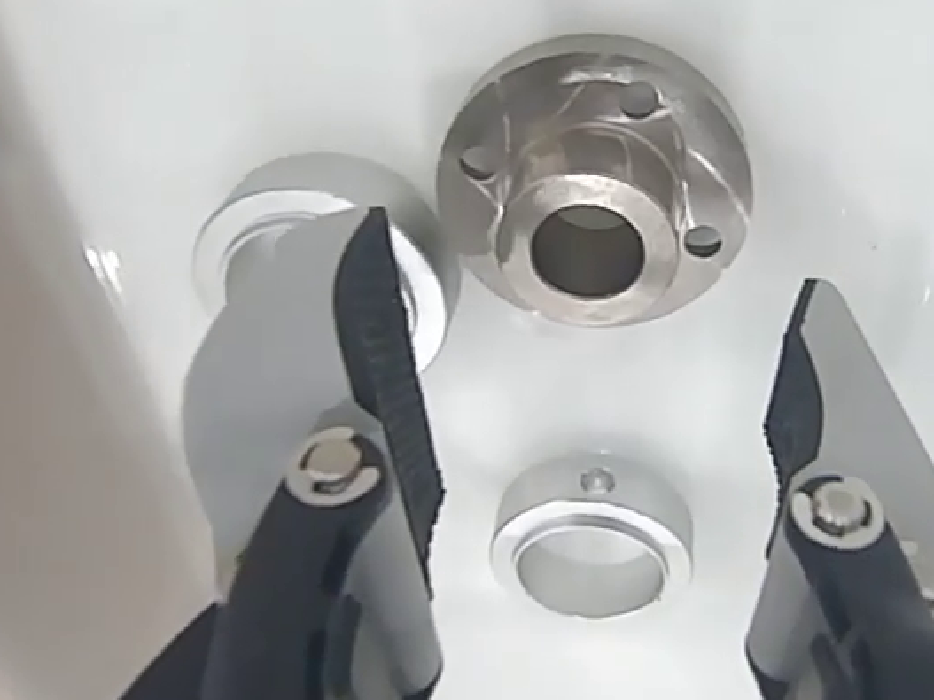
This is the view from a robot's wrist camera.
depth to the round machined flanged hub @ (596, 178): 129mm
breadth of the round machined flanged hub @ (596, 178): 54mm
